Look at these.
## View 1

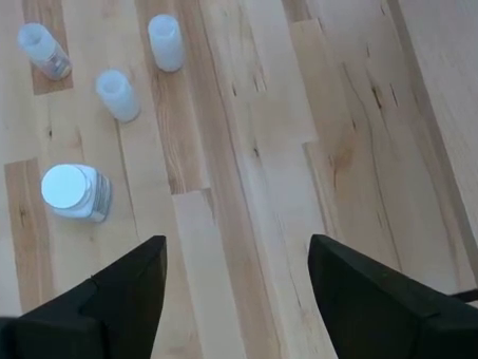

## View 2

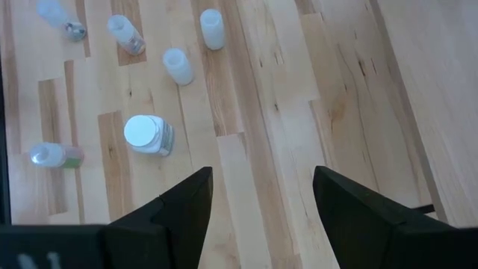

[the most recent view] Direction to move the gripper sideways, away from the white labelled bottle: right.
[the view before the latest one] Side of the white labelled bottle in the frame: left.
